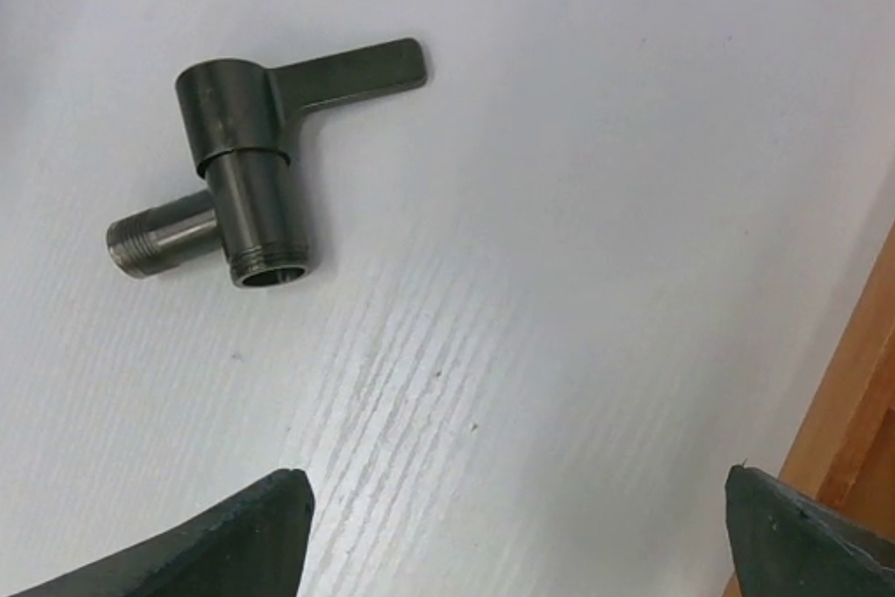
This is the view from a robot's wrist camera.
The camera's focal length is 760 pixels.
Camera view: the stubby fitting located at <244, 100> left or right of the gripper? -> left
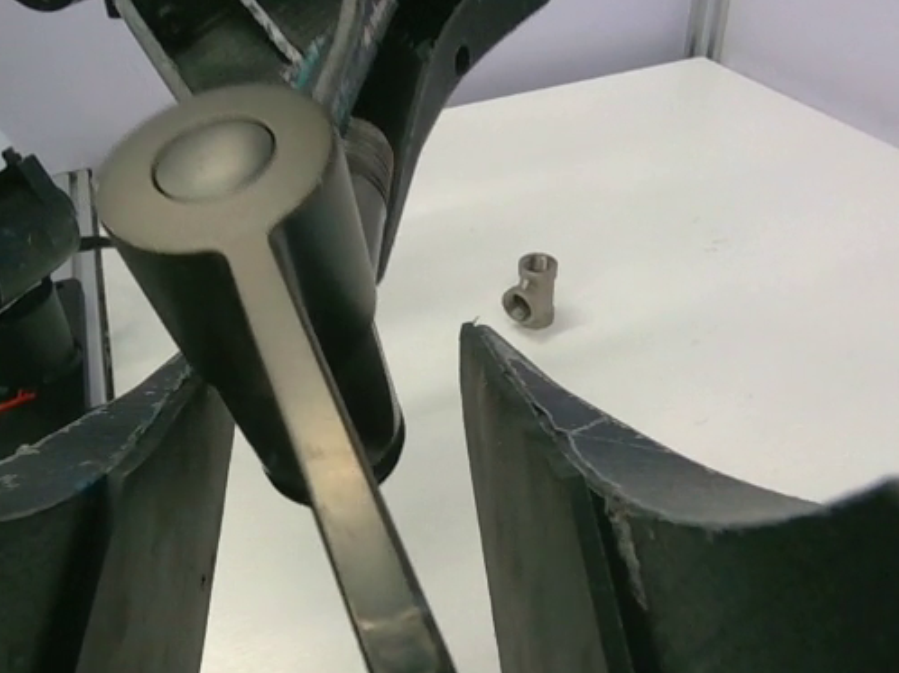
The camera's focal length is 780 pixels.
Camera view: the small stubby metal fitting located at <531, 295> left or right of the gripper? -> right
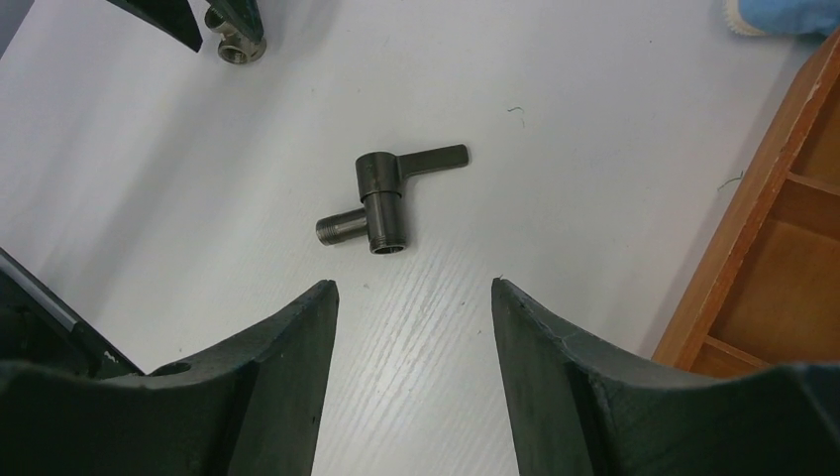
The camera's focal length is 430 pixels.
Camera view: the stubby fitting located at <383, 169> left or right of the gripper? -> left
